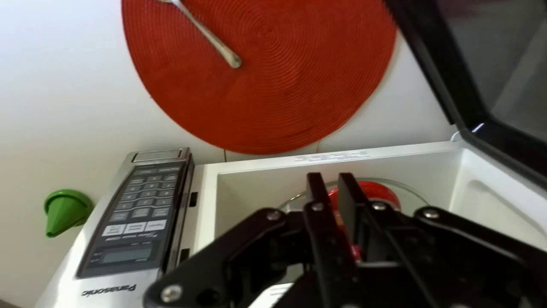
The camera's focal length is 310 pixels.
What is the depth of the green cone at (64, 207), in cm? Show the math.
True size ≈ 6.3 cm
Opposite edges: (57, 190), (73, 226)
Apparent size = √((73 - 57)² + (226 - 190)²) = 39 px
Distance = focal length · true size / apparent size = 310 · 6.3 / 39 = 50.1 cm
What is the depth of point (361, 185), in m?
0.456
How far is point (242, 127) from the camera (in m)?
0.490
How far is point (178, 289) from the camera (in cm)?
8.4
